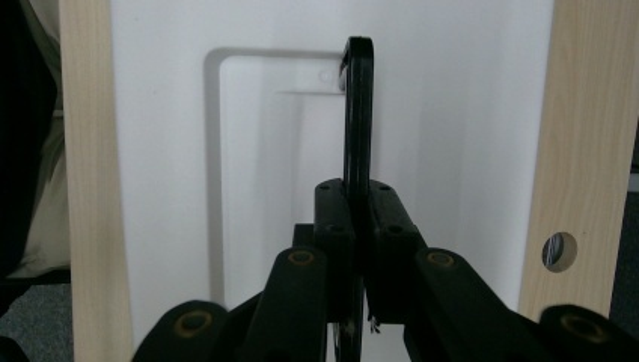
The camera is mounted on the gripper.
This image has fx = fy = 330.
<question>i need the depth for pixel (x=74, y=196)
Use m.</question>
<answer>0.286</answer>
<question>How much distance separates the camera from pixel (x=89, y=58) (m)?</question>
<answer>0.275</answer>
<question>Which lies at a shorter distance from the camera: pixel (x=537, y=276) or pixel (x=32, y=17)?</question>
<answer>pixel (x=32, y=17)</answer>
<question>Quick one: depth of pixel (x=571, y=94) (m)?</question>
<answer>0.363</answer>
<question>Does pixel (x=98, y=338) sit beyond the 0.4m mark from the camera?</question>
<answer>No.</answer>
